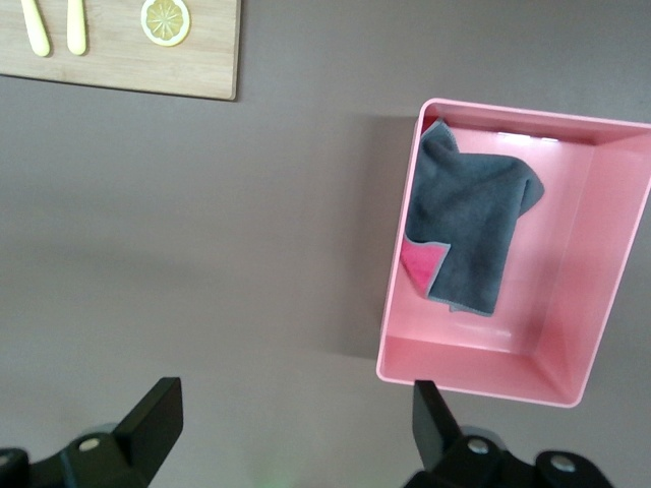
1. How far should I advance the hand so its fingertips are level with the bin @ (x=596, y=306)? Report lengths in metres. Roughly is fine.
That'd be 0.27 metres.
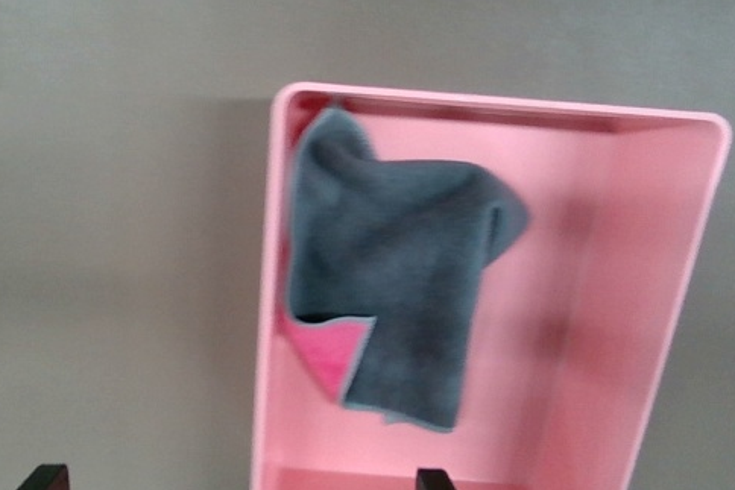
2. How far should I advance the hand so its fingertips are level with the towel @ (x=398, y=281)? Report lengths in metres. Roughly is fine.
That'd be 0.26 metres.
